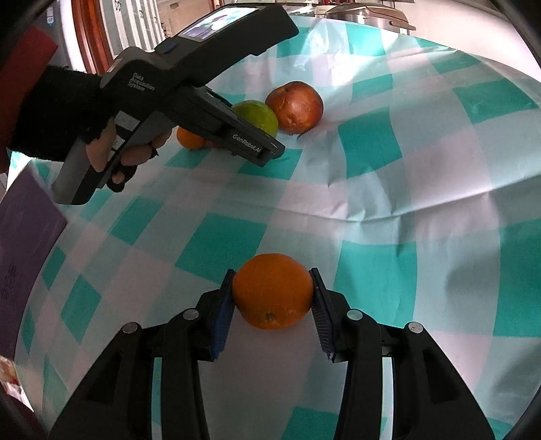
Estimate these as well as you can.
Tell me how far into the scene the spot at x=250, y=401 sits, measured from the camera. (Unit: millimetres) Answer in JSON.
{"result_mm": 82}
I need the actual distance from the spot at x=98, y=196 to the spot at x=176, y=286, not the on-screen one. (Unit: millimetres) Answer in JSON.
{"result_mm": 225}
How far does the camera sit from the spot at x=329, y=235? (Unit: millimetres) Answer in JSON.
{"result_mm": 145}
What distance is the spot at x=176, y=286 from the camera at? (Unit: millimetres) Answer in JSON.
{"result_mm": 132}
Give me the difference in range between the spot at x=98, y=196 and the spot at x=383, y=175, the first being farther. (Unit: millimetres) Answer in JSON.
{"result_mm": 88}
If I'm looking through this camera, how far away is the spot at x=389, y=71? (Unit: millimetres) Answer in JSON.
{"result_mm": 174}
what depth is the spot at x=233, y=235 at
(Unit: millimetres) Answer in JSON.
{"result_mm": 156}
